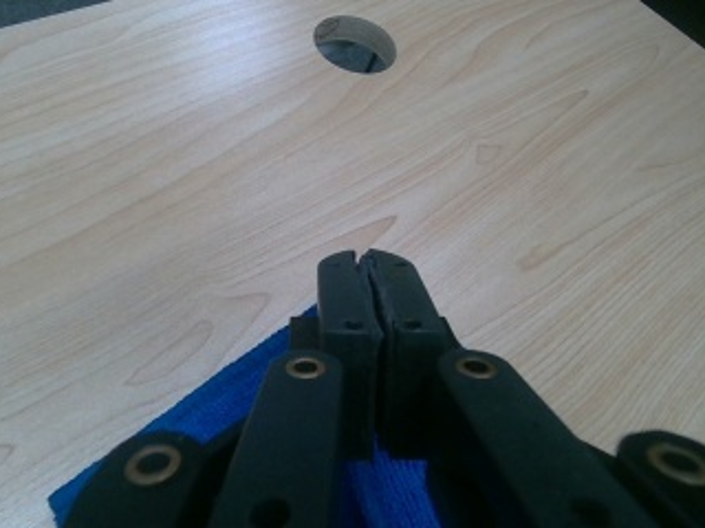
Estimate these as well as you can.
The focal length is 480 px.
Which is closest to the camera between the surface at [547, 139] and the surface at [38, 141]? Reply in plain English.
Closer: the surface at [38, 141]

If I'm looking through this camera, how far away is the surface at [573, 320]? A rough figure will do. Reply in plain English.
The camera is 22cm from the surface at [573, 320].

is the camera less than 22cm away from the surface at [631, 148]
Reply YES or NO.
NO

